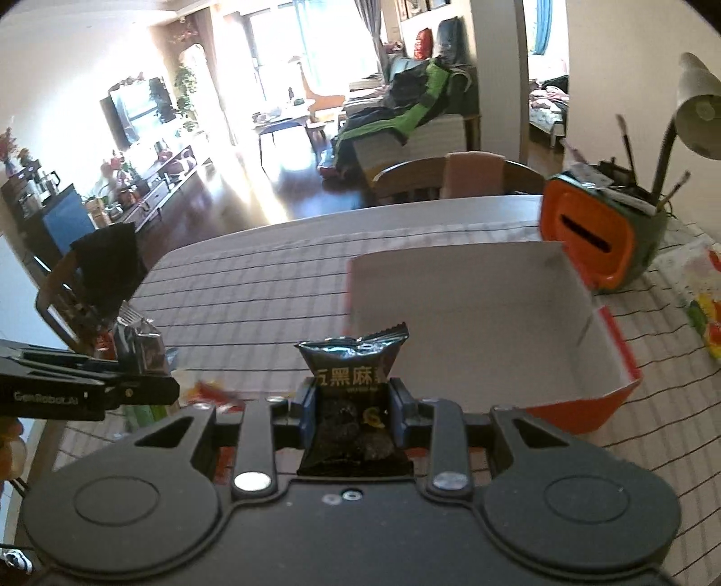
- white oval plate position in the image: Not in this picture
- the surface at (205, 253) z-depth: 70 centimeters
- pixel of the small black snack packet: (353, 405)
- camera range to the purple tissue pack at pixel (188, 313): Not in the image
